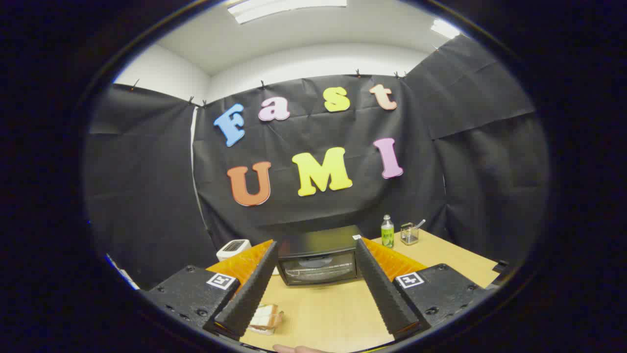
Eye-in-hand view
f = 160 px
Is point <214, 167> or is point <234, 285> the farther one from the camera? point <214, 167>
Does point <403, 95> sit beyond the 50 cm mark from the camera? yes
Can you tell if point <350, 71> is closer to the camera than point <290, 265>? no
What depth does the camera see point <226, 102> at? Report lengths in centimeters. about 106.8 cm
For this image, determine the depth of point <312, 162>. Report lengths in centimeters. about 103.3 cm
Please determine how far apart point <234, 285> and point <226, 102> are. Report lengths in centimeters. about 153.3 cm
